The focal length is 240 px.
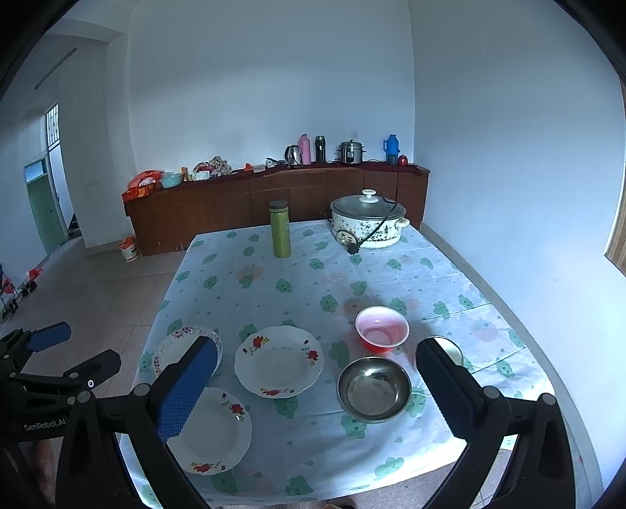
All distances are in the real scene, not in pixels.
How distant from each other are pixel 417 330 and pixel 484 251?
1706 mm

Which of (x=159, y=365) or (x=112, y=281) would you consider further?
(x=112, y=281)

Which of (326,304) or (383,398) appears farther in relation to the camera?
(326,304)

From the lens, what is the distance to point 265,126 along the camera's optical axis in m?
2.300

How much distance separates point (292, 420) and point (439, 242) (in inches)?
98.45

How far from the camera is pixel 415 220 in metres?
2.689

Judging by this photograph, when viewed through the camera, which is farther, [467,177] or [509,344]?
[467,177]

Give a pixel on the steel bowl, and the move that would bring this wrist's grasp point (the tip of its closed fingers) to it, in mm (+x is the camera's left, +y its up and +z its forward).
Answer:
(375, 388), offset (-103, -172, 249)

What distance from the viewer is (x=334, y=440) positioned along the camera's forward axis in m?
0.328

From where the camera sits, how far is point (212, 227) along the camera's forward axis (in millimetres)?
2471

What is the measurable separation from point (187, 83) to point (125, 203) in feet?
5.153

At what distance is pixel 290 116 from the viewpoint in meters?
2.268

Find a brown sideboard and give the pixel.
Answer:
[274, 200]

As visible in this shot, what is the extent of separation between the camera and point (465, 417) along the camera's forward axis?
0.060 metres

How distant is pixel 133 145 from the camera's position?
208.3cm

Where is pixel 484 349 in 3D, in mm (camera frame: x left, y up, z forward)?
(-403, -188, 450)

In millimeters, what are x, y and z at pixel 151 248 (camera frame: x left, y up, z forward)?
(2031, 269, 2479)

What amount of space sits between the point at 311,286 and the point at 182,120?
8.986 feet

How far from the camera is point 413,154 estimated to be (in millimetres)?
2618

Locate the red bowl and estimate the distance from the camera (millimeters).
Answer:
[382, 328], 522 millimeters
